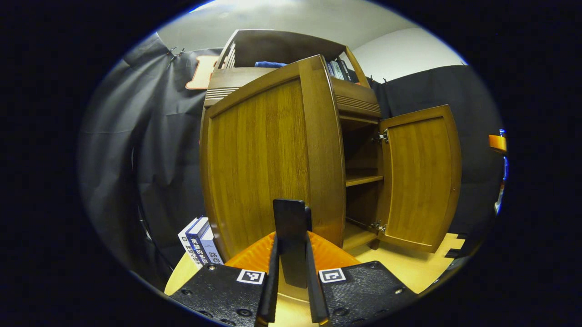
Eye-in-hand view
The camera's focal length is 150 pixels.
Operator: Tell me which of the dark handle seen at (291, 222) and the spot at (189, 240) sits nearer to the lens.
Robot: The dark handle seen at (291, 222).
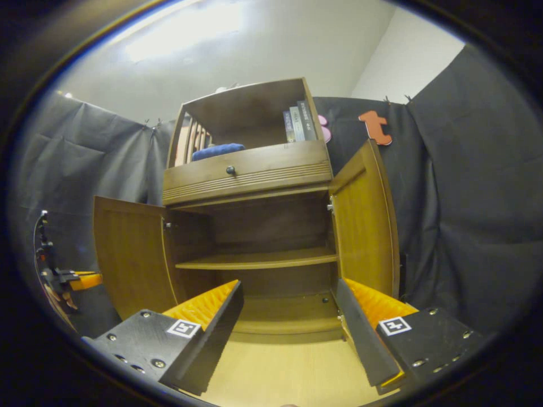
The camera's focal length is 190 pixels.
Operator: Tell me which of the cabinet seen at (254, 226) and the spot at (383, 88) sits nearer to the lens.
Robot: The cabinet seen at (254, 226).
